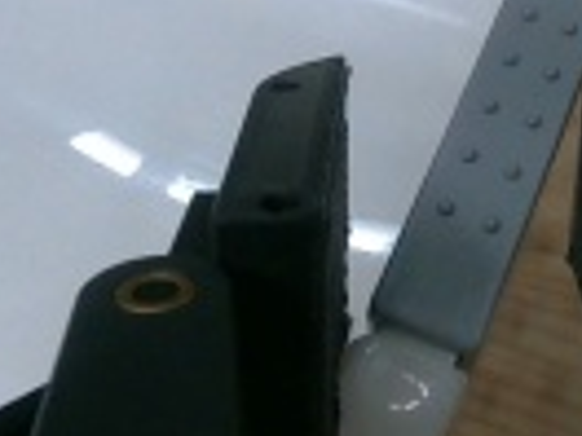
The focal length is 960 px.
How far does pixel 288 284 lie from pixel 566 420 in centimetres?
10.0

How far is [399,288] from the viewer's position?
0.091 metres

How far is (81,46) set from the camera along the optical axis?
0.215 m

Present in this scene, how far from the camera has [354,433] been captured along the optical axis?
8.8 cm

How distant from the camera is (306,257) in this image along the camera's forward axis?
7.6 cm

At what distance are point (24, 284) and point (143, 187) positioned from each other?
0.096 feet

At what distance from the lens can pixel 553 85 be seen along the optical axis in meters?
0.096

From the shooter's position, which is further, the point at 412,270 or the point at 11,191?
the point at 11,191

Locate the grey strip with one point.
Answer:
[526,90]

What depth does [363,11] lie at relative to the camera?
0.669 feet

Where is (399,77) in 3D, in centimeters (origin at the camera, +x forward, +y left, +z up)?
(19.5, -2.3, 2.9)

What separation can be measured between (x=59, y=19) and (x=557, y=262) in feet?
0.405

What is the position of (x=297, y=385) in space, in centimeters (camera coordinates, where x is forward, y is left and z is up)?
(8.1, -0.1, -1.3)

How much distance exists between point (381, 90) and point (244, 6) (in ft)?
0.127

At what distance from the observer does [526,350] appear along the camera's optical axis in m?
0.168

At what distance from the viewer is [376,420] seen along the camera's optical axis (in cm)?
8.8
